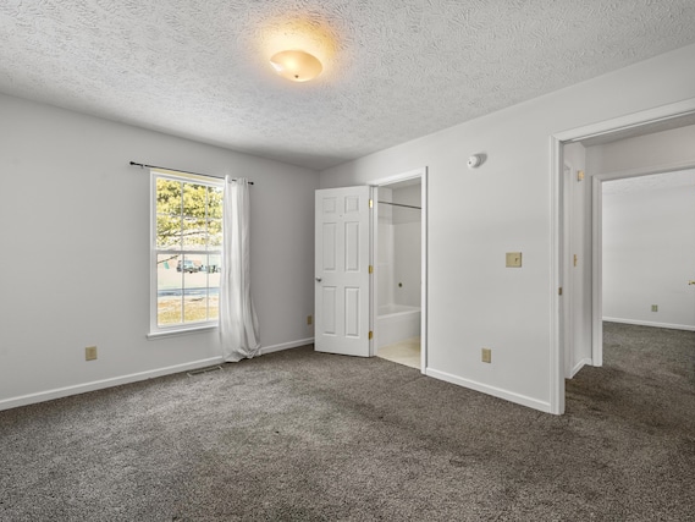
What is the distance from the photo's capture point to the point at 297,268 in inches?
185

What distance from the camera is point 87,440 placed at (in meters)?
2.22

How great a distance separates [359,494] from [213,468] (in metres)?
0.84

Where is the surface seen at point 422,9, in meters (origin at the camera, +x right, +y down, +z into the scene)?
(0.38, -1.29, 1.75)

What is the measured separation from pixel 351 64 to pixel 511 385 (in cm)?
275

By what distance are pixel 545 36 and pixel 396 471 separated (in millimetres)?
2593

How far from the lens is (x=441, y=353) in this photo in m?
3.36

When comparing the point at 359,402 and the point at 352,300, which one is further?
the point at 352,300

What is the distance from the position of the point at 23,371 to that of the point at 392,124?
3.78 m

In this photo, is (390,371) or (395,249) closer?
(390,371)

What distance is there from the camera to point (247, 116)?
3076mm

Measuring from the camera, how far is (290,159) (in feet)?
14.5

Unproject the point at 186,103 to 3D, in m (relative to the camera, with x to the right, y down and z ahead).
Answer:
(-1.33, -1.29, 2.81)

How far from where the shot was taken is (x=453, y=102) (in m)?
2.79

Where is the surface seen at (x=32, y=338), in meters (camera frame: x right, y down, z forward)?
(-2.57, 0.63, 2.80)

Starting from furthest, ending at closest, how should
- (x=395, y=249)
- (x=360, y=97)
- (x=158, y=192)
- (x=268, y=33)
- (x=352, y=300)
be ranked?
1. (x=395, y=249)
2. (x=352, y=300)
3. (x=158, y=192)
4. (x=360, y=97)
5. (x=268, y=33)

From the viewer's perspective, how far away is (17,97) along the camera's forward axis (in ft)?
8.97

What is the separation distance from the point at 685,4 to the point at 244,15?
2224 mm

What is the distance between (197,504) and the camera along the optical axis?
162 cm

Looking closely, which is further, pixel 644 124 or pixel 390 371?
pixel 390 371

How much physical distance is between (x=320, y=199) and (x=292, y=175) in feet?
1.89

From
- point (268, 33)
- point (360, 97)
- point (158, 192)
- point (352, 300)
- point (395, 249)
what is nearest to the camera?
point (268, 33)

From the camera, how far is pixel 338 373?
11.6 feet
